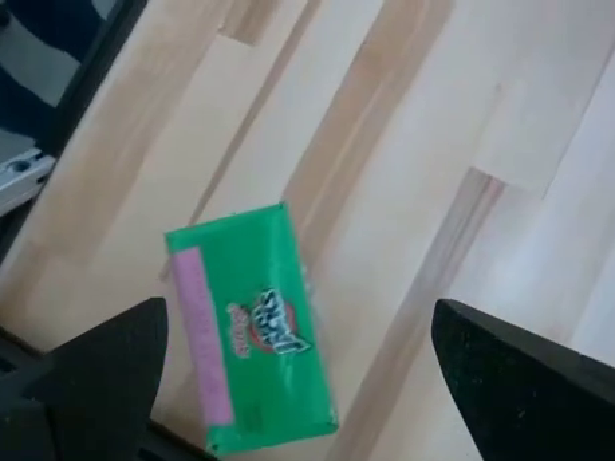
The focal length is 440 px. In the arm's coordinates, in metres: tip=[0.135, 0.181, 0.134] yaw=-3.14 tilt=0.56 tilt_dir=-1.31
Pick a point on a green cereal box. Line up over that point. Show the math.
Green cereal box: pixel (249, 327)
Spot straight below the gripper: (306, 317)
Offset right in the picture ≈ -0.016 m
Offset up in the picture ≈ -0.003 m
Picture right, in the arm's axes = (cos(yaw), sin(yaw)) = (cos(-3.14), sin(-3.14)) = (-1.000, -0.002)
Picture up, in the arm's axes = (-sin(yaw), cos(yaw)) = (0.002, -1.000)
Move = offset right × picture right + offset up × picture up = -0.016 × (-1.000, -0.002) + (-0.003) × (0.002, -1.000) = (0.016, 0.003) m
Target = tip + move = (0.135, 0.181) + (0.016, 0.003) = (0.151, 0.184) m
Length of the move = √(0.016² + 0.003²) = 0.016 m
Lined up already (within 0.02 m)? 0.016 < 0.02, so yes
